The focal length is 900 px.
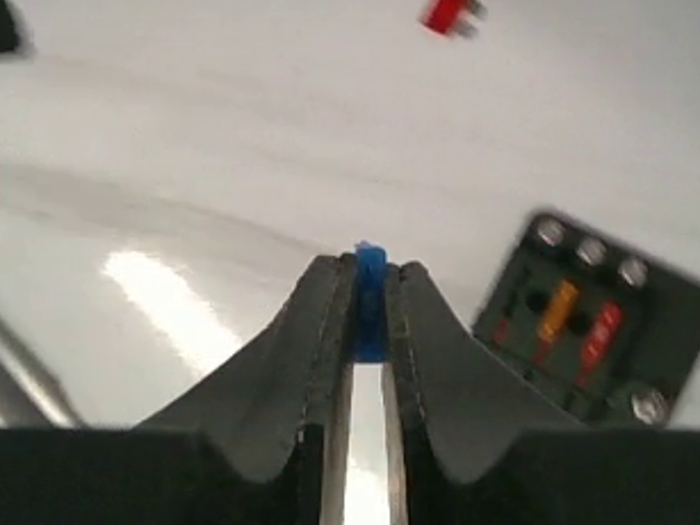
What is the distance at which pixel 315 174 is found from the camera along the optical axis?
34.5 cm

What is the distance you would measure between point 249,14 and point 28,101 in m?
0.11

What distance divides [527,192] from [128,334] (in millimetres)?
171

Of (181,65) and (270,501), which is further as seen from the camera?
(181,65)

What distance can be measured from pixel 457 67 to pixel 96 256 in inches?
6.64

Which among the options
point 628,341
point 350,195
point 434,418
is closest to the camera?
point 434,418

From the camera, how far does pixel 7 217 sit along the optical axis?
395mm

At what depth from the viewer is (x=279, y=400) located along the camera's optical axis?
0.09 metres

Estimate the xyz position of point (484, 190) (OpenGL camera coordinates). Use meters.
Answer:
(0.049, 0.026, -0.322)

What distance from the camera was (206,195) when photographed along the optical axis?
0.36m

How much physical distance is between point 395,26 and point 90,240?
0.16 metres

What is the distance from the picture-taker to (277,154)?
35.0 cm

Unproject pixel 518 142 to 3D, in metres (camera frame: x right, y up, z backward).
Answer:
(0.061, 0.043, -0.318)

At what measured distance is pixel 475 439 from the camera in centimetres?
7.6

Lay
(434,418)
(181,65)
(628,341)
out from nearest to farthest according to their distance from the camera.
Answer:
1. (434,418)
2. (628,341)
3. (181,65)

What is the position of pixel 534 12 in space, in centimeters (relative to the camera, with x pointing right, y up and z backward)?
(6.7, 9.1, -31.6)

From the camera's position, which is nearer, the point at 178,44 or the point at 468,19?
the point at 468,19

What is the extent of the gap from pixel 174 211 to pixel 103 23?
0.09 metres

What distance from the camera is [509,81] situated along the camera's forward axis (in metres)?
0.32

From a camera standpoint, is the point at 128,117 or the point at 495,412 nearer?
the point at 495,412

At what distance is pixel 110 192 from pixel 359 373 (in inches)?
5.15

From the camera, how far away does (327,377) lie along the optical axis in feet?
0.33

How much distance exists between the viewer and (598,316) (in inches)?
11.43
